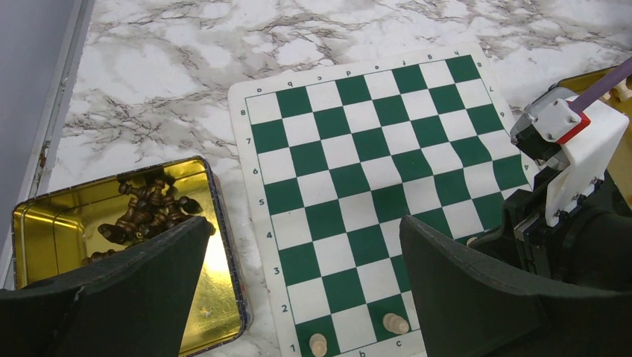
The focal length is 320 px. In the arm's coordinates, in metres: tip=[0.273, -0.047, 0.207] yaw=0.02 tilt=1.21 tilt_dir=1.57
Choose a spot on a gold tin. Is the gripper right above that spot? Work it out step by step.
Gold tin: at (58, 219)
Spot straight below the gripper: (299, 263)
Error right in the image ≈ -0.239 m
Error up in the image ≈ 0.040 m
Image right, in the arm's axes = (cos(yaw), sin(yaw)) = (cos(0.02), sin(0.02)) = (1.000, 0.020)
Image up, in the arm's axes = (-sin(yaw), cos(yaw)) = (-0.020, 1.000)
Move = error right × image right + error up × image up = -0.239 × (1.000, 0.020) + 0.040 × (-0.020, 1.000) = (-0.240, 0.035) m
Target = tip + move = (0.273, -0.047) + (-0.240, 0.035) = (0.033, -0.012) m
Length of the move = √((-0.240)² + 0.035²) = 0.243 m
Lined up (within 0.02 m)? 0.243 ≥ 0.02, so no
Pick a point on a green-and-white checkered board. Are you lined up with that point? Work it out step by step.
Green-and-white checkered board: at (374, 144)
Spot straight below the gripper: (299, 263)
Error right in the image ≈ 0.084 m
Error up in the image ≈ 0.134 m
Image right, in the arm's axes = (cos(yaw), sin(yaw)) = (cos(0.02), sin(0.02)) = (1.000, 0.020)
Image up, in the arm's axes = (-sin(yaw), cos(yaw)) = (-0.020, 1.000)
Move = error right × image right + error up × image up = 0.084 × (1.000, 0.020) + 0.134 × (-0.020, 1.000) = (0.081, 0.136) m
Target = tip + move = (0.273, -0.047) + (0.081, 0.136) = (0.354, 0.089) m
Length of the move = √(0.081² + 0.136²) = 0.158 m
Lined up (within 0.02 m)? 0.158 ≥ 0.02, so no
